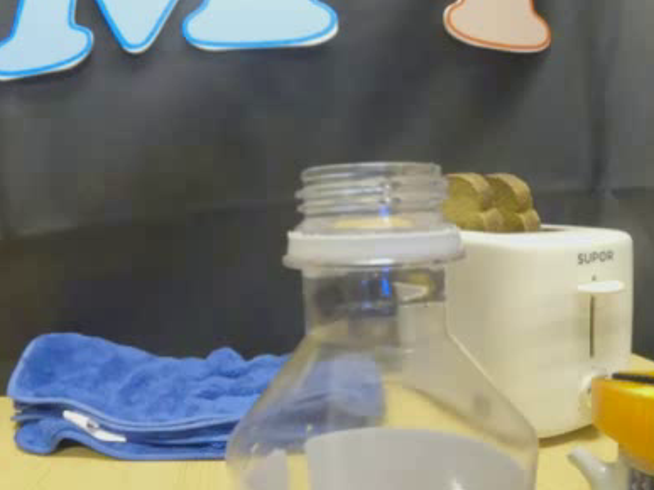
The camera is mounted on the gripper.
The camera sees the point at x=550, y=379 at a depth of 36.3 centimetres.
Comparing the point at x=261, y=424 with the point at x=58, y=171, the nearer to the camera is the point at x=261, y=424.
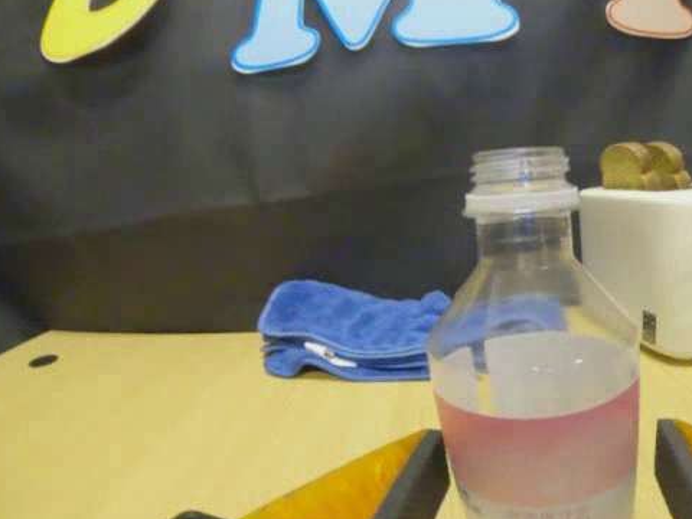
The camera sees the point at x=392, y=327 at a depth of 51.5 centimetres.
Comparing the point at x=666, y=150 with the point at x=342, y=323, the nearer to the camera is the point at x=666, y=150.
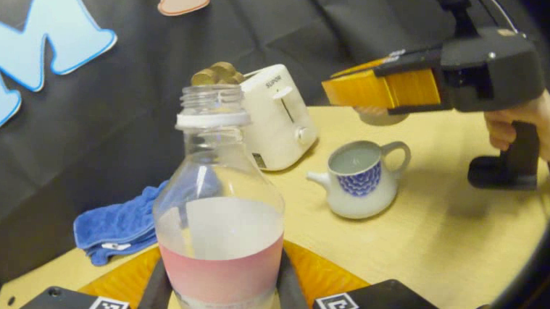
The camera sees the teapot near x=360, y=178 at a depth of 23.0 centimetres.
Comparing the point at x=205, y=237 with the point at x=50, y=273, the nearer to the camera is the point at x=205, y=237.
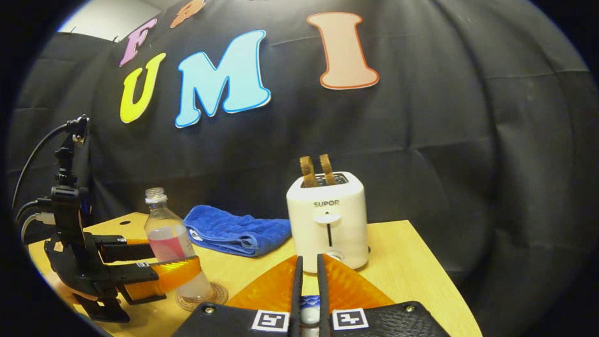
The camera sees the small white teapot lid near x=309, y=315 at a depth of 7.1 centimetres.
Comparing the point at x=287, y=34 with the point at x=330, y=208, the nearer to the camera is the point at x=330, y=208.
